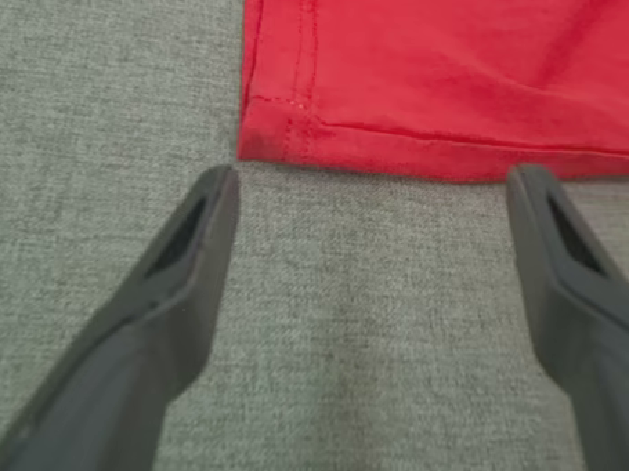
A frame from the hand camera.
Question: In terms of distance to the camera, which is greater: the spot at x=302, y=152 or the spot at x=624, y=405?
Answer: the spot at x=302, y=152

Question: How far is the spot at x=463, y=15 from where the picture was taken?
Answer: about 22.2 cm

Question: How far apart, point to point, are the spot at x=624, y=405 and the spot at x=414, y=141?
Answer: about 11.5 cm

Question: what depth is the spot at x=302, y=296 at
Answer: about 15.5 cm

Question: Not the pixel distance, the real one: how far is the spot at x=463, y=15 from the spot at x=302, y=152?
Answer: about 9.5 cm

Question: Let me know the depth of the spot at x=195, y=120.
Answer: about 17.5 cm

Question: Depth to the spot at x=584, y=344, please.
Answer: about 7.7 cm

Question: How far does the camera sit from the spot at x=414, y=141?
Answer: about 17.5 cm

